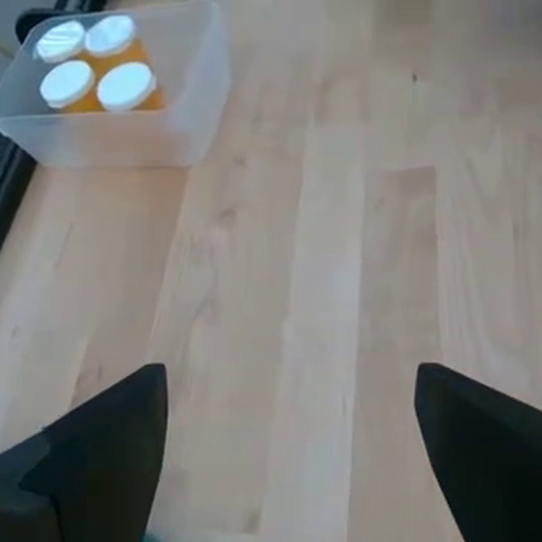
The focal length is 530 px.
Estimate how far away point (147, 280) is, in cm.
38.5
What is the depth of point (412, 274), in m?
0.33
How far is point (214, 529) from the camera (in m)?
0.29
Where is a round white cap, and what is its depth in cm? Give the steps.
Position in the image: (129, 82)
Opposite edges: (101, 103), (151, 70)
Span in pixels = √((151 − 101)² + (103 − 70)²) = 60 px
True span ≈ 4.5 cm
Distance = focal length × true span / span in pixels = 530 × 4.5 / 60 = 39.8 cm
